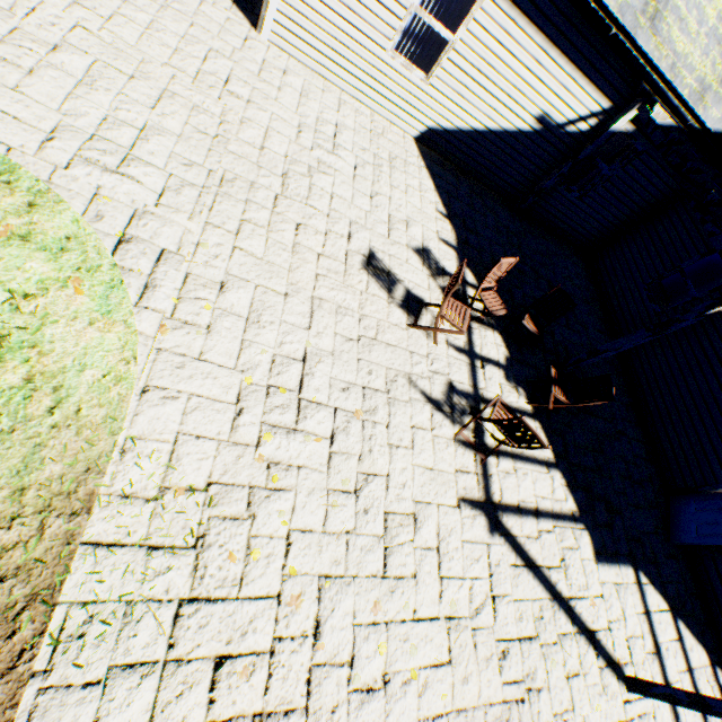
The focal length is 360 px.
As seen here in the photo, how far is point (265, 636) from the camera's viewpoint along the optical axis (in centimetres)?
310

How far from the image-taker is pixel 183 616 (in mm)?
2877

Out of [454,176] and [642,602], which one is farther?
[454,176]

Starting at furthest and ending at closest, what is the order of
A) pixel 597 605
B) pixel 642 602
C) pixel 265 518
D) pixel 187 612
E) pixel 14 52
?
pixel 642 602 > pixel 597 605 > pixel 14 52 > pixel 265 518 > pixel 187 612

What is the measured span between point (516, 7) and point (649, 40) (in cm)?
248

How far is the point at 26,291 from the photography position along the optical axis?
3.21 m

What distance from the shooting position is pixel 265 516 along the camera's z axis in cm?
348

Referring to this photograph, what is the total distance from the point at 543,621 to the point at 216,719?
13.1ft

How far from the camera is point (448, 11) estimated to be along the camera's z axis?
255 inches

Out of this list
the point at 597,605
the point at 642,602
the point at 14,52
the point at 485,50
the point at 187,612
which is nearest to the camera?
the point at 187,612

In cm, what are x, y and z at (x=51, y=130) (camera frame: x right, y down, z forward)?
(-336, -250, 392)

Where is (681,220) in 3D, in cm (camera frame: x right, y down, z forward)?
(788, -345, 886)

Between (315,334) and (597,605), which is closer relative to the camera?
(315,334)

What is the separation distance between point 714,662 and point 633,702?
2693mm

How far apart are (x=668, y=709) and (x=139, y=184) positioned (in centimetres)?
994

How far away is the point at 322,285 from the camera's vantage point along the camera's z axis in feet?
16.4

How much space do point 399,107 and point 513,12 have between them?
2377 millimetres

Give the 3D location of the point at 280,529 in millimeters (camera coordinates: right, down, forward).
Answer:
(-781, 1633, 3496)

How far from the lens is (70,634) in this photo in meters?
2.53

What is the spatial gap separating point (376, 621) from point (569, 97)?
31.6 feet

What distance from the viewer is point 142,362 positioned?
3.46 metres

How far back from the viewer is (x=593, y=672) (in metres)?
4.74

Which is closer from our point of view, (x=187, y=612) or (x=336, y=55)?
(x=187, y=612)
